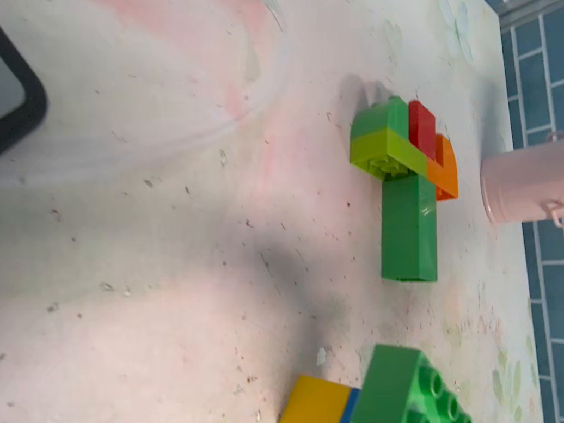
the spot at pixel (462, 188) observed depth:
18.0 inches
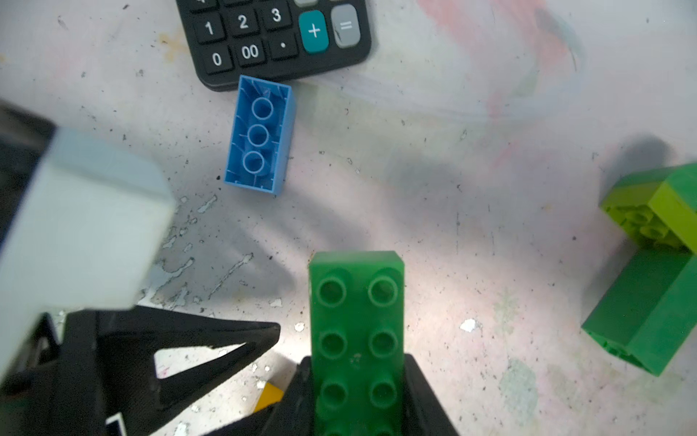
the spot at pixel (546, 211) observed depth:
7.6 inches
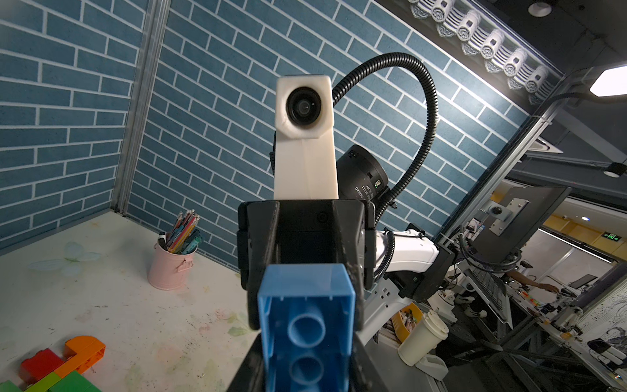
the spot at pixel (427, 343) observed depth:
28.9 inches
